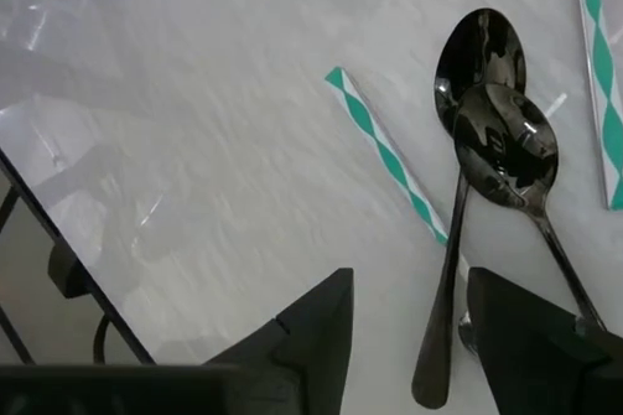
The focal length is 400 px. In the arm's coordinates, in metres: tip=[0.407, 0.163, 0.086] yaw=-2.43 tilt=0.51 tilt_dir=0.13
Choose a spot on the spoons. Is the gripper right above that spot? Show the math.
Spoons: pixel (499, 138)
Spot straight below the gripper: (470, 239)
Offset right in the picture ≈ 0.013 m
Offset up in the picture ≈ 0.044 m
Picture right, in the arm's axes = (cos(yaw), sin(yaw)) = (cos(-2.43), sin(-2.43)) = (-0.757, -0.653)
Picture up, in the arm's axes = (-sin(yaw), cos(yaw)) = (0.653, -0.757)
Move = offset right × picture right + offset up × picture up = 0.013 × (-0.757, -0.653) + 0.044 × (0.653, -0.757) = (0.019, -0.042) m
Target = tip + move = (0.407, 0.163) + (0.019, -0.042) = (0.426, 0.121) m
Length of the move = √(0.019² + (-0.042)²) = 0.046 m
Lined up (within 0.02 m)? 0.046 ≥ 0.02, so no
